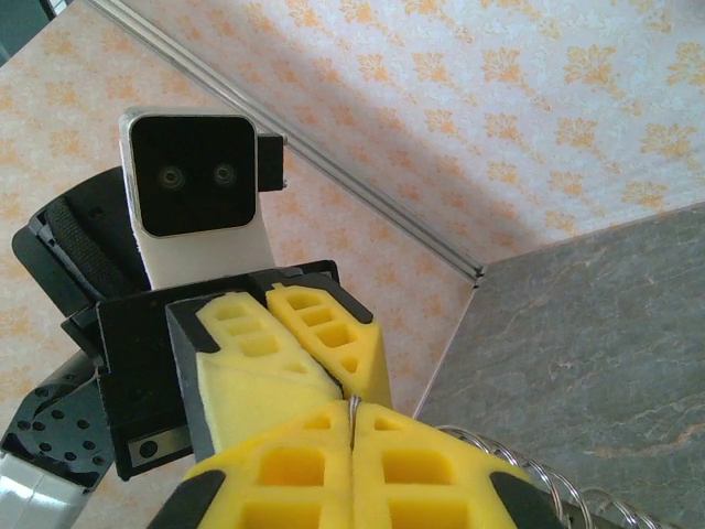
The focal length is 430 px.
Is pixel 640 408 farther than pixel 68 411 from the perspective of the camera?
Yes

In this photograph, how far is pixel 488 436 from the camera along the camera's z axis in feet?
1.849

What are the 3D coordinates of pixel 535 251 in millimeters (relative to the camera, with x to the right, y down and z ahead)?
(315, -16, 755)

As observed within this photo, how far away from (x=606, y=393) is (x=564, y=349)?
9.6 cm

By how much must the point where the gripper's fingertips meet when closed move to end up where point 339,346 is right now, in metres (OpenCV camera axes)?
(-0.005, -0.011, 0.026)

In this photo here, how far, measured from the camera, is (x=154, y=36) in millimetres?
794

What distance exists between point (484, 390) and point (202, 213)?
1.943 feet

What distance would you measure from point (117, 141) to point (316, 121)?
14.17 inches

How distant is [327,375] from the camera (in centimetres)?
10.6

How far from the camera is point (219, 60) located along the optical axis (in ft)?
2.578

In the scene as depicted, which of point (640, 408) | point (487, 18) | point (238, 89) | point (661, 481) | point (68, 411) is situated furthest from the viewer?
point (238, 89)

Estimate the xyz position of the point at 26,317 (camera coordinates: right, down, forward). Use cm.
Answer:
(-52.8, 9.1, 68.2)

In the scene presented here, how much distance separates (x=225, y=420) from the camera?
0.104 m

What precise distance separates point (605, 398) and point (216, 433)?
0.481 meters

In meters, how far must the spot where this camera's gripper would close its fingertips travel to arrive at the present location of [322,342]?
0.035

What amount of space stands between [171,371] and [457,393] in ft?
2.050

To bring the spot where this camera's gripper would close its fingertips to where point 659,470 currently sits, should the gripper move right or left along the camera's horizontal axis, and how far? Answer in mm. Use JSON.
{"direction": "right", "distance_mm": 264}

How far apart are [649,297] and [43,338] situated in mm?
866

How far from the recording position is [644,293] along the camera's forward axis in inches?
19.61

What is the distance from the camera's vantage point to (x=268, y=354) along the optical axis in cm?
11.5

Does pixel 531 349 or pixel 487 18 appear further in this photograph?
pixel 531 349

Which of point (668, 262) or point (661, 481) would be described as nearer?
point (661, 481)

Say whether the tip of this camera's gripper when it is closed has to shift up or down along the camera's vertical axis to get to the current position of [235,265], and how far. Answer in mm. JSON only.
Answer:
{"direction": "up", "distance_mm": 34}

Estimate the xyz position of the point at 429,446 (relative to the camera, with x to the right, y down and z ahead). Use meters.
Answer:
(0.012, 0.031, 0.071)

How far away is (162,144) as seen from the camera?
0.137 meters

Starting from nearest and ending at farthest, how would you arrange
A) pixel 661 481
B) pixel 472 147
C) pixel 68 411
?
pixel 68 411 < pixel 661 481 < pixel 472 147

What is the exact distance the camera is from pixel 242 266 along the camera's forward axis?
16.8cm
